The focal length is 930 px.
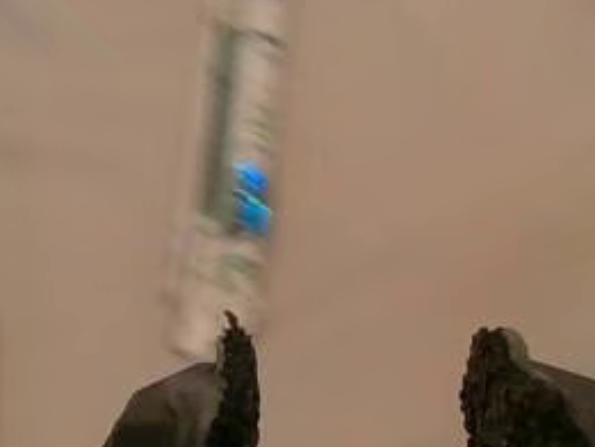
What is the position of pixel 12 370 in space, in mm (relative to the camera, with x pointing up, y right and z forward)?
(-44, -86, 274)

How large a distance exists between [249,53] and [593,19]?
103 millimetres

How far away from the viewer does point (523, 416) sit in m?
0.09

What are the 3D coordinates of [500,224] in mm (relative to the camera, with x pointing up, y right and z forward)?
(-1, 56, 260)

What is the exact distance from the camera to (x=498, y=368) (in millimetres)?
99

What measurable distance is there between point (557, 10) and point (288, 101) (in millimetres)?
84

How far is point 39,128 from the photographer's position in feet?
1.01

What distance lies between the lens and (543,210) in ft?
0.85

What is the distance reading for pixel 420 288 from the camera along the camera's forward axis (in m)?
0.26

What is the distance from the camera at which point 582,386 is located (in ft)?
0.28

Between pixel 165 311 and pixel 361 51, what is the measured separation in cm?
10.0

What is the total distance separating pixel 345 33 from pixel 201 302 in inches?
3.86

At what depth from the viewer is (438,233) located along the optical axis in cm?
26.2

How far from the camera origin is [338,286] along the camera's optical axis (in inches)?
10.31

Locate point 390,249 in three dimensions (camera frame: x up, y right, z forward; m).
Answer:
(-0.008, 0.026, 0.263)

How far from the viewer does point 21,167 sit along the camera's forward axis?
0.998 ft

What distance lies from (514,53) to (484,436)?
0.648ft
